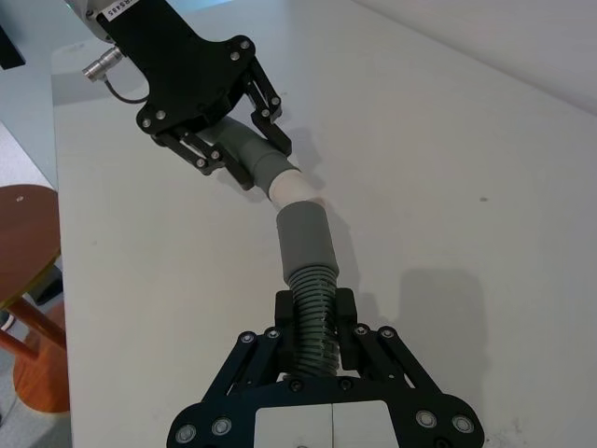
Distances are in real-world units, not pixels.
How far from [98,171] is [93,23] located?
0.590 feet

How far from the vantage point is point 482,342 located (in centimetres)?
22.1

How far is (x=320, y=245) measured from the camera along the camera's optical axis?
172 mm

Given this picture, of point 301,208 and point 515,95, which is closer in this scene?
point 301,208

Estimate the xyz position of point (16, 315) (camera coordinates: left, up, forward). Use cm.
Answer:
(58.4, -18.9, 74.6)

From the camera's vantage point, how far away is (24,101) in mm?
729

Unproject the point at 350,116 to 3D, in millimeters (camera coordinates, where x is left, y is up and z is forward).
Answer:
(-53, 114, 386)

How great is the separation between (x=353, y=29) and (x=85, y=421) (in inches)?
21.72

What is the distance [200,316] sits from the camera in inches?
9.93

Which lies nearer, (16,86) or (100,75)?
(100,75)

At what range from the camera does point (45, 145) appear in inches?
31.80

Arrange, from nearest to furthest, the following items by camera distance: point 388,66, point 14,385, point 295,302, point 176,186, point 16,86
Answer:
point 295,302
point 176,186
point 388,66
point 16,86
point 14,385

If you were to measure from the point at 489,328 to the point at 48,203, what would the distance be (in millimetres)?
906

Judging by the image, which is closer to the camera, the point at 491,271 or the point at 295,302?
the point at 295,302

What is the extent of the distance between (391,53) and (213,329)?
41.0 centimetres

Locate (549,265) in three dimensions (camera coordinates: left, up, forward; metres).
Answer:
(-0.172, -0.029, 0.251)

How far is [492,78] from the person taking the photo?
416 mm

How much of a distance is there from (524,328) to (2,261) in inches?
34.97

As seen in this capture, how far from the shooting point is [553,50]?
1.287ft

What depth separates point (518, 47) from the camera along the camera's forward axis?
421mm

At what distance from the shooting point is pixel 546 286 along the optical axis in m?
0.241

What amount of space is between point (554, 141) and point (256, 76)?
286mm

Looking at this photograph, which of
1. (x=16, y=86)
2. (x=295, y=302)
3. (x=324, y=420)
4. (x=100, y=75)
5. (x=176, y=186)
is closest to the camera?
(x=324, y=420)
